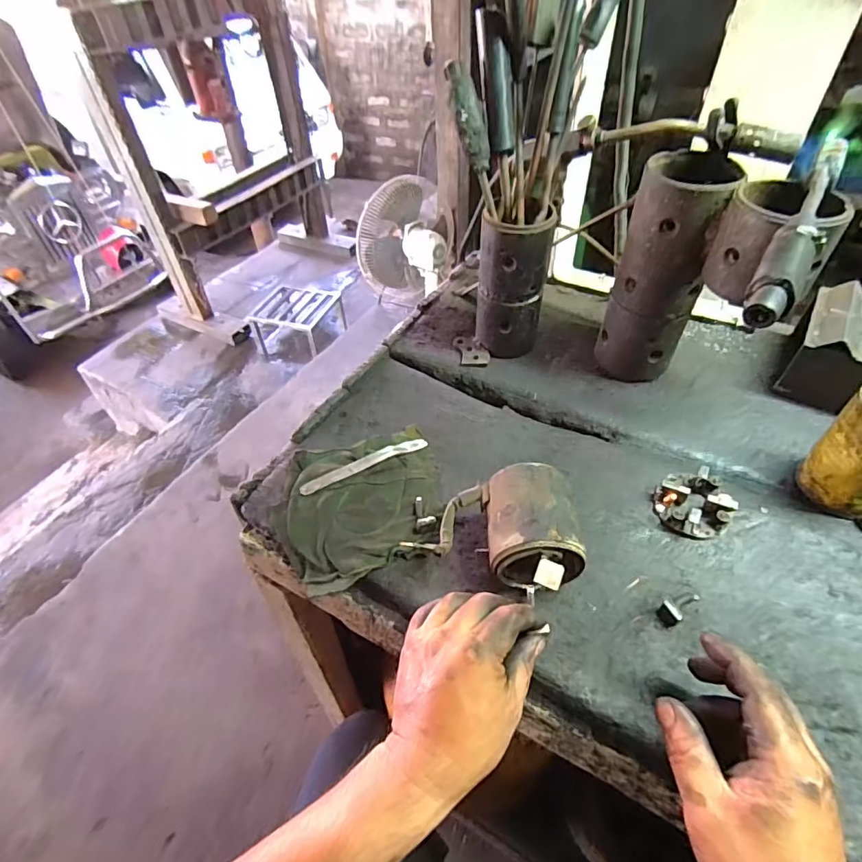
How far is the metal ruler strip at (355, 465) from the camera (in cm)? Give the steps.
Opposite edges: (298, 490), (424, 440)
Physical size across the view: about 14.8 cm
Size in pixels = sqrt((424 - 298)^2 + (490 - 440)^2) = 136 px
Focal length: about 500 px
Depth = focal length * physical size / size in pixels = 500 * 14.8 / 136 = 54.4 cm
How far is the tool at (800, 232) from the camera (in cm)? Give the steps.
Opposite edges: (847, 141), (746, 329)
Physical size across the view: about 16.1 cm
Size in pixels = sqrt((847 - 746)^2 + (329 - 141)^2) = 213 px
Depth = focal length * physical size / size in pixels = 500 * 16.1 / 213 = 37.8 cm
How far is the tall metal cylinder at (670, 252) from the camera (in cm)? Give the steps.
Opposite edges: (710, 149), (618, 380)
Physical size across the view: about 27.3 cm
Size in pixels = sqrt((710 - 618)^2 + (380 - 149)^2) = 249 px
Depth = focal length * physical size / size in pixels = 500 * 27.3 / 249 = 54.8 cm
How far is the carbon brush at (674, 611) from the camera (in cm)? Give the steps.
Opposite edges: (690, 594), (664, 627)
Physical size across the view: about 3.6 cm
Size in pixels = sqrt((690 - 664)^2 + (627 - 594)^2) = 42 px
Depth = focal length * physical size / size in pixels = 500 * 3.6 / 42 = 42.9 cm
